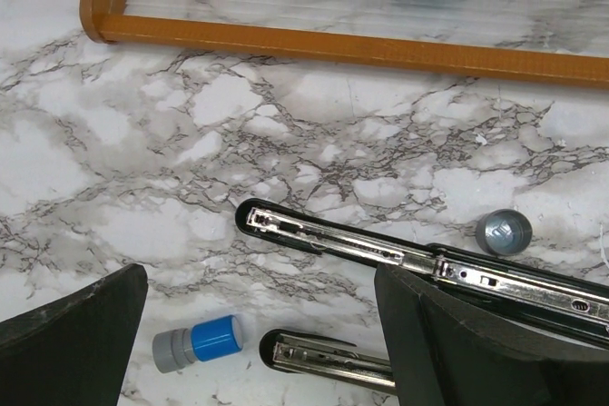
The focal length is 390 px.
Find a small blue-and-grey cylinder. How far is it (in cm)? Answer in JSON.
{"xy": [197, 342], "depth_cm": 27.6}
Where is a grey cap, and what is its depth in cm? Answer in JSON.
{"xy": [503, 232], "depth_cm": 26.7}
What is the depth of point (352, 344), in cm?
28.0
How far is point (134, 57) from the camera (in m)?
0.337
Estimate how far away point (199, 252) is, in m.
0.310
